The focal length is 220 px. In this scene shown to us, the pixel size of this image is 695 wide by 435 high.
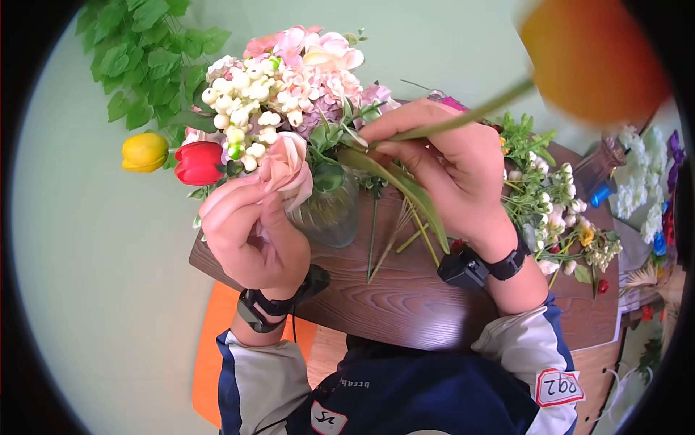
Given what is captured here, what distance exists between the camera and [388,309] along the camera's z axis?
0.350m

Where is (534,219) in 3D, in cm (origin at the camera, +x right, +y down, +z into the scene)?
(32.2, 0.9, 29.9)

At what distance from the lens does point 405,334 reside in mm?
328

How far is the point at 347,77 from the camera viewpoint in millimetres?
151

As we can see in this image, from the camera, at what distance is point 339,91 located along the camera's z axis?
0.147 metres

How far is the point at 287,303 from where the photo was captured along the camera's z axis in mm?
231

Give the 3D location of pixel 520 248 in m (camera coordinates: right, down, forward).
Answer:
(0.159, 0.032, 0.167)

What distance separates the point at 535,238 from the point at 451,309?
203mm

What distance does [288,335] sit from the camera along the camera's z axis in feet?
2.195

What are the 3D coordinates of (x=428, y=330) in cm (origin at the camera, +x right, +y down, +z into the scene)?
(12.6, 19.6, 32.6)

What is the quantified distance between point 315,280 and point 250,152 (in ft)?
0.581

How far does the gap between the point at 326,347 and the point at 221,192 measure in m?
1.077

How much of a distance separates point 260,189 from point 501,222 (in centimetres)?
18.0

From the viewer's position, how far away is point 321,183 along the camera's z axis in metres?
0.159

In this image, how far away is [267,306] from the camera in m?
0.221

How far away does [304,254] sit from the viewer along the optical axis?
171 mm
